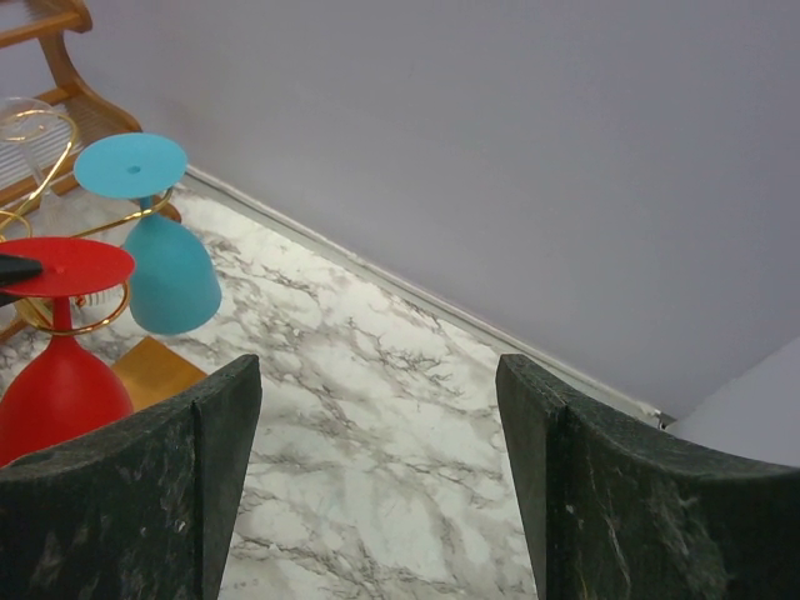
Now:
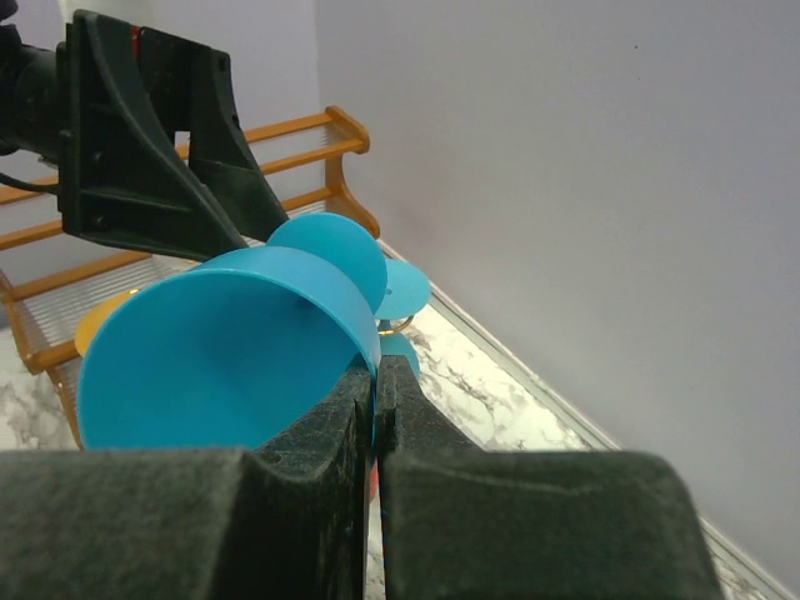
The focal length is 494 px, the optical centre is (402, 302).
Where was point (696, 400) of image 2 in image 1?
[492, 235]
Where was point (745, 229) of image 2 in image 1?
[498, 54]
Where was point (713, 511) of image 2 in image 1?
[524, 332]
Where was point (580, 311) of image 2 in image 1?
[377, 176]
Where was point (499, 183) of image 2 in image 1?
[263, 51]
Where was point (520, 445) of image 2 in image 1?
[350, 322]
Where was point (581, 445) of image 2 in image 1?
[407, 307]
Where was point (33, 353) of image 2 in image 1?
out of view
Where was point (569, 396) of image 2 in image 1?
[388, 266]
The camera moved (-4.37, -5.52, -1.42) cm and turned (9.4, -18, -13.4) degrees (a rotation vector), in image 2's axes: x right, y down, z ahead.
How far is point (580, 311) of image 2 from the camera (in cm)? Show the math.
Match in image 1: (377, 176)
Lens distortion: small
Without the rotation = (377, 176) rotated by (-9.4, 18, 13.4) degrees = (554, 272)
Disparity in y = 272 − 311 = -39 px
Pixels from centre = 272 − 302 = -30 px
Depth = (focal length × move down − pixels from centre × move ahead) ÷ disparity = (494 × (-5.52) − (-30) × (-1.42)) ÷ (-39) = (-2726.88 − 42.6) ÷ (-39) = -2769.48 ÷ (-39) = 71.0 cm
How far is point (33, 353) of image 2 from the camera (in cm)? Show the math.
Match in image 1: out of view, so can't triangulate
Depth by eye ≈ 55.4 cm
